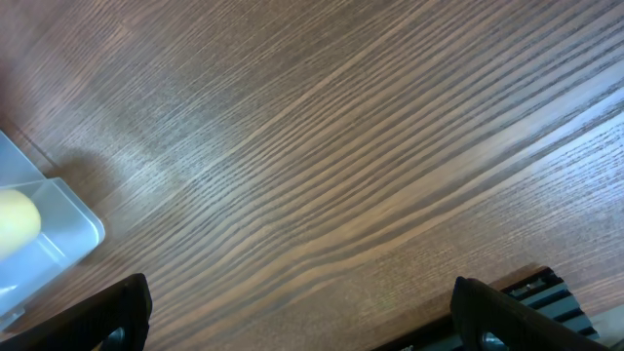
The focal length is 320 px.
sideways offset the container seen at (49,229) vs gripper
(in inches)
Answer: Taken left-right from the claw, the container seen at (49,229) is located 10.3 inches left.
how far is the container seen at (49,229) in front of gripper along the direction its pointing
(in inches)
Answer: The fingertips would draw level with the container seen at (49,229) after a forward move of 7.4 inches.
